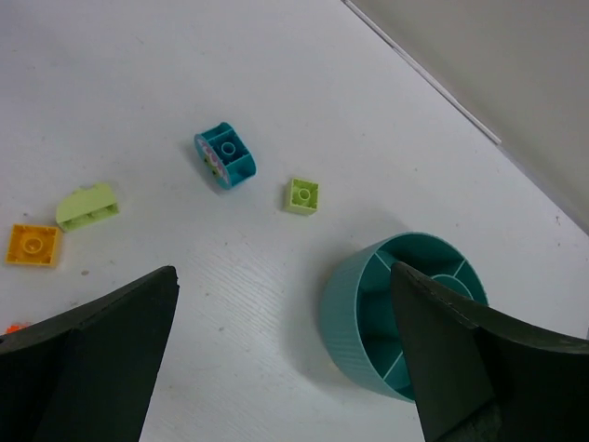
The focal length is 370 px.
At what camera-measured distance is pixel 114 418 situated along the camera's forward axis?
0.097 meters

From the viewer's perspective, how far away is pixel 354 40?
1.693ft

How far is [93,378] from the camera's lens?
0.087m

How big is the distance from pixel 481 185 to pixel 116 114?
47.8 centimetres

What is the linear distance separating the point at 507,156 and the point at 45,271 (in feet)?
2.031

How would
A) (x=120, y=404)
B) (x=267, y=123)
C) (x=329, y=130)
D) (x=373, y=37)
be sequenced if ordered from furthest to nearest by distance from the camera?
(x=373, y=37) → (x=329, y=130) → (x=267, y=123) → (x=120, y=404)

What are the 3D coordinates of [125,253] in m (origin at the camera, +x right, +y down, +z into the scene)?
(-0.153, 0.029, 0.331)

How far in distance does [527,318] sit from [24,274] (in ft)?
1.887

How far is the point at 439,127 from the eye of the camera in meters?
0.529

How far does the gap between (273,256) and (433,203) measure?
0.777ft

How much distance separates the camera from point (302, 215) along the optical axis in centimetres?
40.7

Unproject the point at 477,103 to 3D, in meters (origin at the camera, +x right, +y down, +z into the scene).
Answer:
(0.286, -0.183, 0.569)

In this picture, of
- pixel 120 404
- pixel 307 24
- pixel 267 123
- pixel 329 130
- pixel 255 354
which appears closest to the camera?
pixel 120 404

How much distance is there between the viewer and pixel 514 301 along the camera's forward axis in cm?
48.9

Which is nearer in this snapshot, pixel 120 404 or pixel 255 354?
pixel 120 404

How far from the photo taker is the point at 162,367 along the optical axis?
1.039 ft

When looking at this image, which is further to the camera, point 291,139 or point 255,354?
point 291,139

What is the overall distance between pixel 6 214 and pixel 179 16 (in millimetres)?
280

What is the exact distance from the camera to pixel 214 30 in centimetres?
43.5

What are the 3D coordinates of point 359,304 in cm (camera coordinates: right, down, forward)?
(6.4, 8.3, 36.2)

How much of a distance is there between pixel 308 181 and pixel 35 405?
13.47 inches

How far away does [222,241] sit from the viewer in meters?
0.367

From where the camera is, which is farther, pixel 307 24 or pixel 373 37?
pixel 373 37
